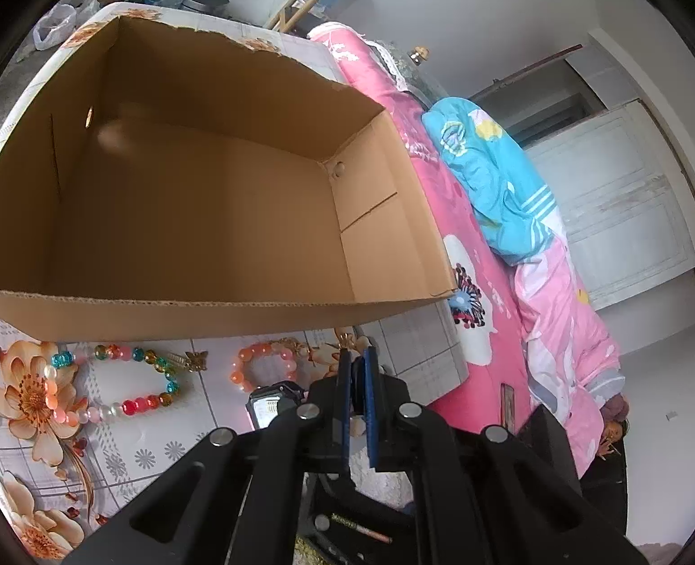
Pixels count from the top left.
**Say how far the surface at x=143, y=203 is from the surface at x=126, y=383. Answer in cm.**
I'd say 13.8 centimeters.

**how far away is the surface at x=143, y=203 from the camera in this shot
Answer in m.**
About 0.172 meters.

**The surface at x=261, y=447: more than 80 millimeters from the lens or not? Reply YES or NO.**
NO.

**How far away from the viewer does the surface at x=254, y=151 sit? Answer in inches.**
Looks like 10.5 inches.

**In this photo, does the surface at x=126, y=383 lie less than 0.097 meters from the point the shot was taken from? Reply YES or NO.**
NO.

